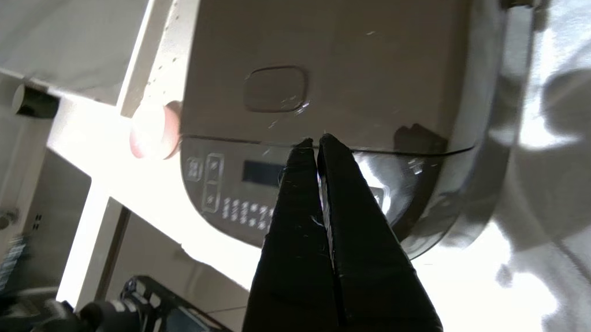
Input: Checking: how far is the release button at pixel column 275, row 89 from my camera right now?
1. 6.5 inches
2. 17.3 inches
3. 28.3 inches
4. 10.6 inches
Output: 4.
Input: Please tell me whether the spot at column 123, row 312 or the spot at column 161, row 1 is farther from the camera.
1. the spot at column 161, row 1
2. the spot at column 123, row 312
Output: 1.
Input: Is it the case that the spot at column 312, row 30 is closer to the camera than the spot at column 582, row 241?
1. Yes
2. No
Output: 1.
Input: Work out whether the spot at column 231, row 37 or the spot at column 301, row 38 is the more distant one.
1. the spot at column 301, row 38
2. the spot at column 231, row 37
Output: 2.
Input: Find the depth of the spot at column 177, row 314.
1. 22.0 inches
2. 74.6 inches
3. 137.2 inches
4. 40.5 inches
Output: 1.
